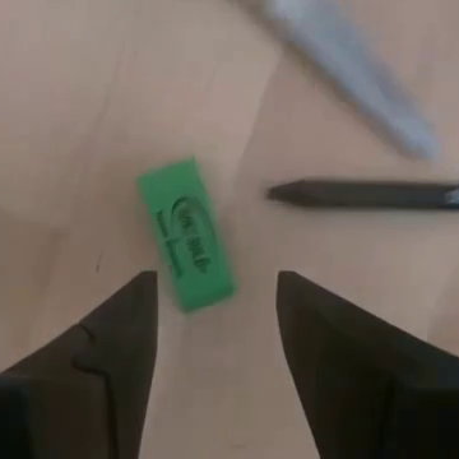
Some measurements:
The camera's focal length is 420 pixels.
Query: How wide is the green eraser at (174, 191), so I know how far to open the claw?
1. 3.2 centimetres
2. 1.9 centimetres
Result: 2
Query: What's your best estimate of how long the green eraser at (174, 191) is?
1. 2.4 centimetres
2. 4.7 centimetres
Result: 2
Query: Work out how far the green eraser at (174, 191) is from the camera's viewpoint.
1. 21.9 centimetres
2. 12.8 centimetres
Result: 2
